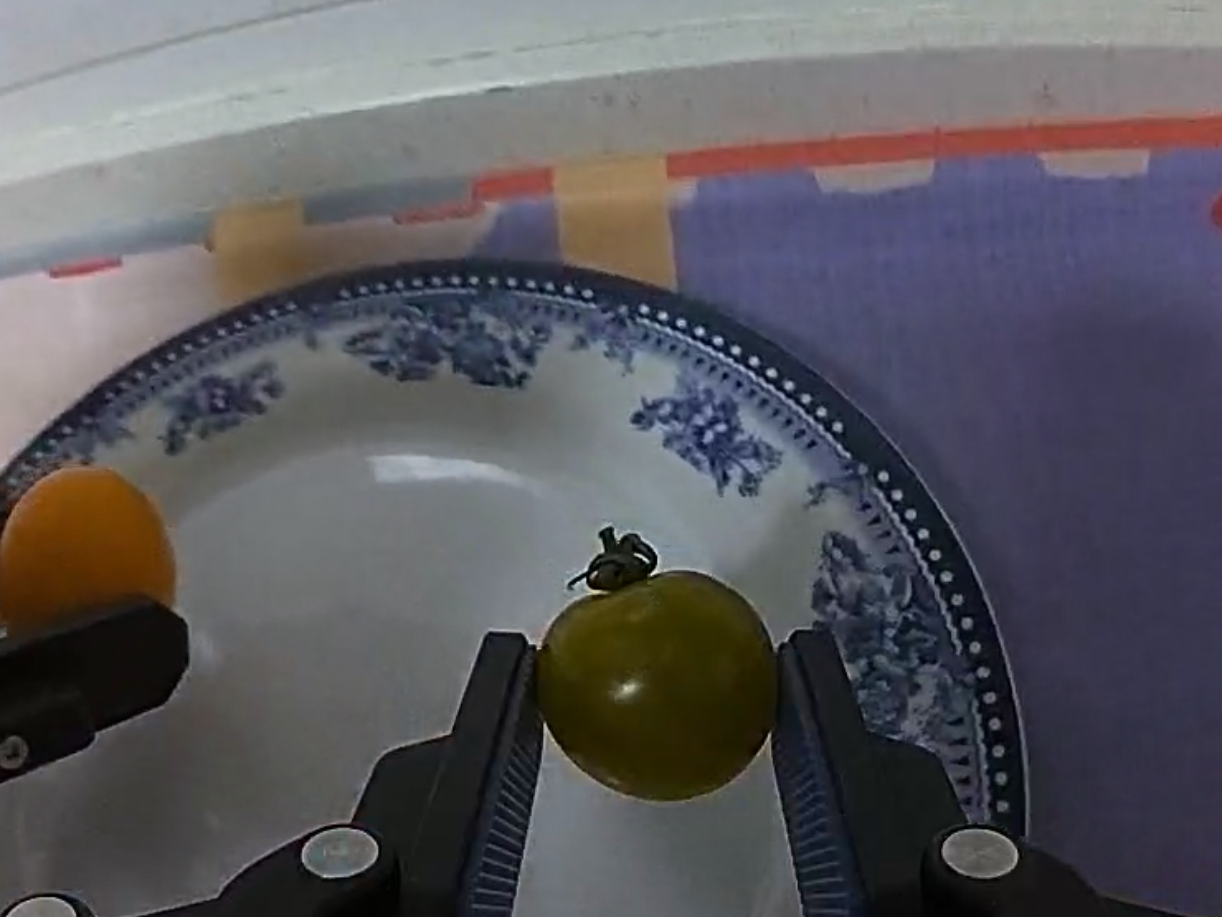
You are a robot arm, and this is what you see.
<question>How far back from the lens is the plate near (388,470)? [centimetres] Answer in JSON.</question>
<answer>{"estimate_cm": 19.5}</answer>
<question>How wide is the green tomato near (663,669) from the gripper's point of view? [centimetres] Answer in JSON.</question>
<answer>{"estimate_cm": 2.6}</answer>
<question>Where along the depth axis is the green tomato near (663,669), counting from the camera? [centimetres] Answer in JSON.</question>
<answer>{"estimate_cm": 10.2}</answer>
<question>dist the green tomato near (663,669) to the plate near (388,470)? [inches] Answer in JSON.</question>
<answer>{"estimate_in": 4.2}</answer>
